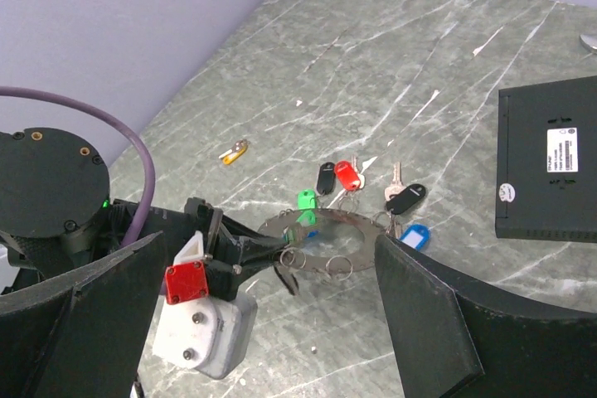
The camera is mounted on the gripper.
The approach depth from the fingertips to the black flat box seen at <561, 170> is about 5.5 inches.
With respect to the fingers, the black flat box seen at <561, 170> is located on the right.
